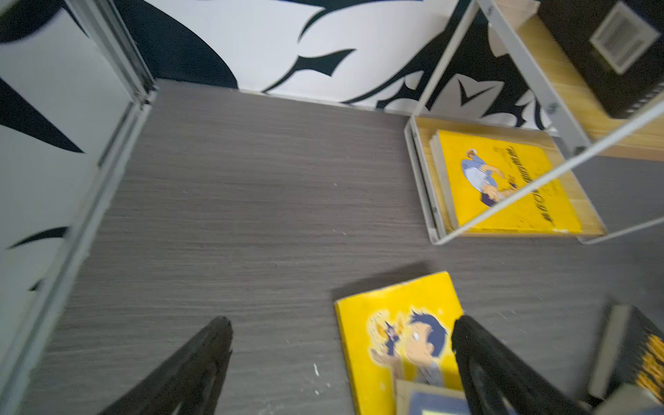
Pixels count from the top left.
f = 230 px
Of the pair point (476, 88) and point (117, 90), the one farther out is point (476, 88).
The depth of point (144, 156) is 311 millimetres.
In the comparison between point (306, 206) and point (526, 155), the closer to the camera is point (306, 206).
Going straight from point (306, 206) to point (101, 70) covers 357 millimetres.
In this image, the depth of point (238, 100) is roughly 387 millimetres.
